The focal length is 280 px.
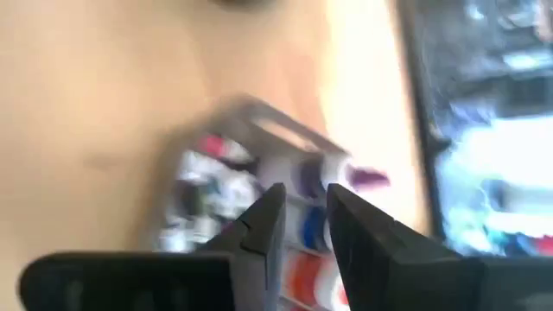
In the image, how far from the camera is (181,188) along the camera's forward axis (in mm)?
203

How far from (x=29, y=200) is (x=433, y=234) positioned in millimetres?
616

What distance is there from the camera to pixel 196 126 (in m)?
0.219

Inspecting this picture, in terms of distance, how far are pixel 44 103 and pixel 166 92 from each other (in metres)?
0.071

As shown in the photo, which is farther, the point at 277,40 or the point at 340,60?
the point at 340,60

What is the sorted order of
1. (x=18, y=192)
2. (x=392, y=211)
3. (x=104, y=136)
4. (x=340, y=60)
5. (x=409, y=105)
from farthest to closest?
(x=409, y=105), (x=392, y=211), (x=340, y=60), (x=104, y=136), (x=18, y=192)

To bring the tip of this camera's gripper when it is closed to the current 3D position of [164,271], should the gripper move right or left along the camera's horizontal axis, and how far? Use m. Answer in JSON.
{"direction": "left", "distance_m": 0.025}

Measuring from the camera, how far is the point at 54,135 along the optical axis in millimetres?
158

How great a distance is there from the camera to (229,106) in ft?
0.784

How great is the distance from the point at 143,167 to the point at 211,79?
3.43 inches

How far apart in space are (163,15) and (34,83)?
0.094 metres

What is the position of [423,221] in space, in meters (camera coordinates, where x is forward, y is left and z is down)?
(0.538, -0.283, 0.129)

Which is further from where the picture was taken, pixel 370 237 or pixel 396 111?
pixel 396 111

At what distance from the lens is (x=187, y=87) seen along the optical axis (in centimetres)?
21.4

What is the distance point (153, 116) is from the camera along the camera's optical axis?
19.6cm

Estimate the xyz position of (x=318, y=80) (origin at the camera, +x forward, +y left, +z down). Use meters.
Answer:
(0.325, -0.049, -0.085)

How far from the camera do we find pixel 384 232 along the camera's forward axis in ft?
0.220

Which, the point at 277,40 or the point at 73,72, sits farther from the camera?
the point at 277,40

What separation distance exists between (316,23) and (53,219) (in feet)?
0.998

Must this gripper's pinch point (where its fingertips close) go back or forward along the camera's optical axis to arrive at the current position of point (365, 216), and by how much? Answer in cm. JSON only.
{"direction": "back", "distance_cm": 3.3}

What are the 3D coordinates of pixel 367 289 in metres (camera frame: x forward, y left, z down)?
(0.069, -0.023, 0.033)

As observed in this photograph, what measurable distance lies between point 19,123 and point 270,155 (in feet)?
0.515

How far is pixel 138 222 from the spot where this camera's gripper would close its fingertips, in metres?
0.131

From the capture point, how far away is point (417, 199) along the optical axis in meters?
0.517

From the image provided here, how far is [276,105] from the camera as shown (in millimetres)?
278

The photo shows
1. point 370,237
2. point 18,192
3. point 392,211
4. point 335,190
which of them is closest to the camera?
point 370,237

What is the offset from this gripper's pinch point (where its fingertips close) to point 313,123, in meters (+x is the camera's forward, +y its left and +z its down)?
(0.208, -0.031, -0.054)
